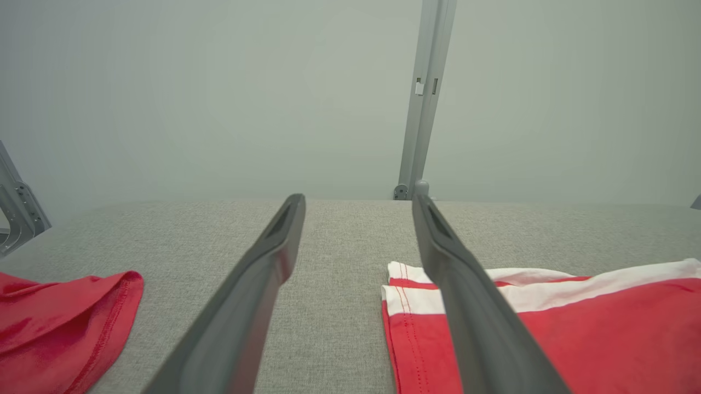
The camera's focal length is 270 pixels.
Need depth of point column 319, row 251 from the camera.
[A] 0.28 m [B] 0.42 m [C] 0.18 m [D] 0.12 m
A

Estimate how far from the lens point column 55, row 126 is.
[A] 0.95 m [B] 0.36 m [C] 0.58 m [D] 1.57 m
C

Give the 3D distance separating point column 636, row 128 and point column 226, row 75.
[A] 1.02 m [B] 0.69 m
A

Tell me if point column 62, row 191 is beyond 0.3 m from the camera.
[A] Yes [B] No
A

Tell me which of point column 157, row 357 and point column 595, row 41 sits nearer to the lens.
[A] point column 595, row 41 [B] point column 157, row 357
B

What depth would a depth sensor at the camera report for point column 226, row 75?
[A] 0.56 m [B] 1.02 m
A

